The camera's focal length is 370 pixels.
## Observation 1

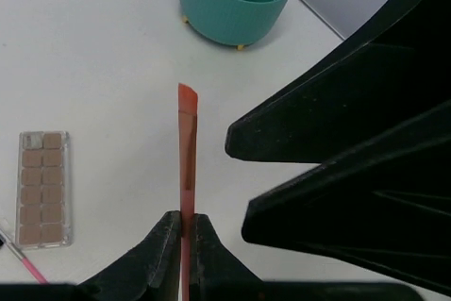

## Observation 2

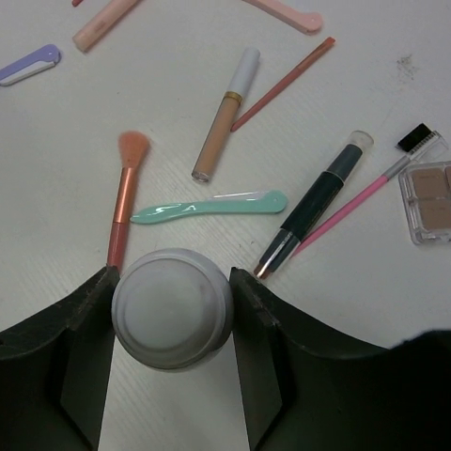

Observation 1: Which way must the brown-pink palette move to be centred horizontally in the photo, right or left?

right

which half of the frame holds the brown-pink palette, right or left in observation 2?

right

